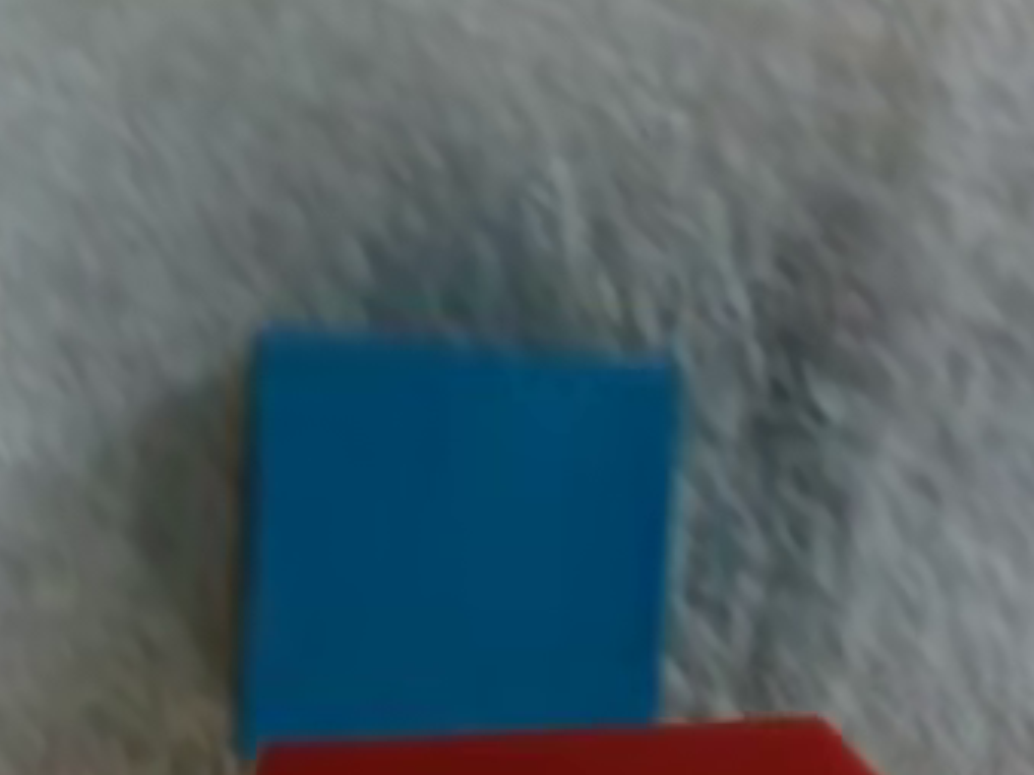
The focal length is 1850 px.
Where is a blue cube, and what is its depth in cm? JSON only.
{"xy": [455, 559], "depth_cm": 17.0}
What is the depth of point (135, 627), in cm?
20.6
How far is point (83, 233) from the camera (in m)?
0.20
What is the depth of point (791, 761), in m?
0.11
